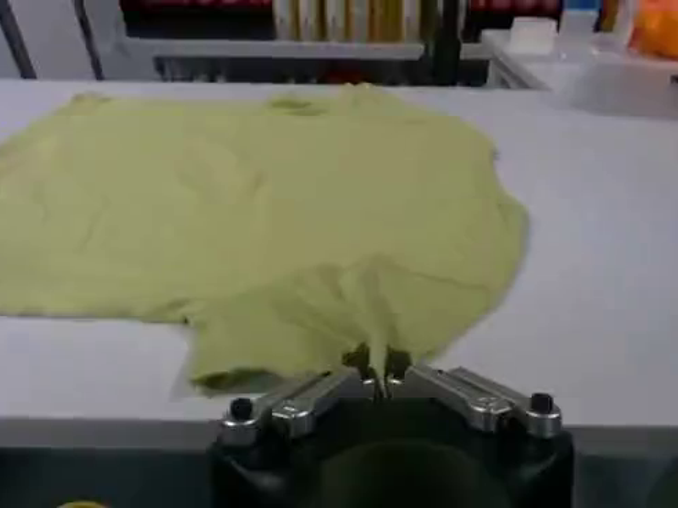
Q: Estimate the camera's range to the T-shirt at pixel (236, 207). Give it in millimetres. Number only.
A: 387
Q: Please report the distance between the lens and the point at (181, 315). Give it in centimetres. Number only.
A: 27.8
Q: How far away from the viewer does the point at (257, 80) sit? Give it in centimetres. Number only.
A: 158.2
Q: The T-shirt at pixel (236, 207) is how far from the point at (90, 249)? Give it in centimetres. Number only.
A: 11.1
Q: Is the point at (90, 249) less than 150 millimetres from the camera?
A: no
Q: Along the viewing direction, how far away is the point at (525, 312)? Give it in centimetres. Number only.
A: 27.4
